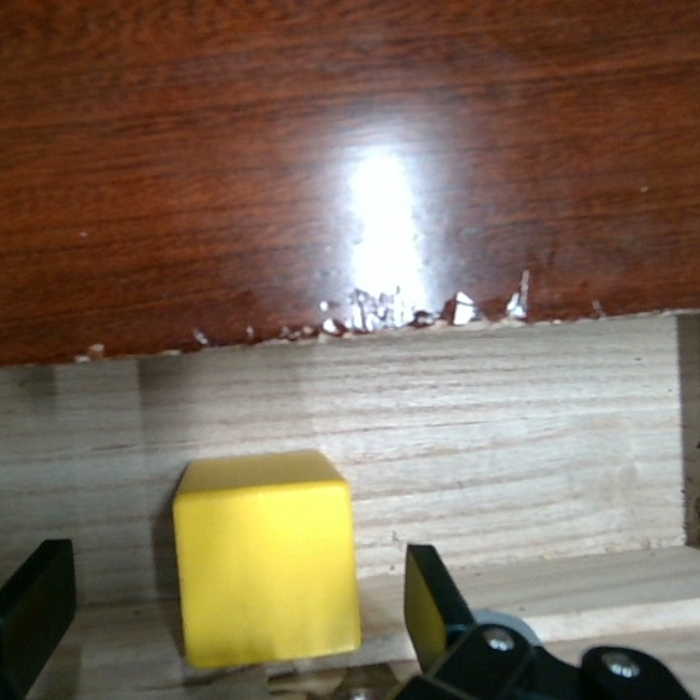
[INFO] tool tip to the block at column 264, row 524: 1.6 centimetres
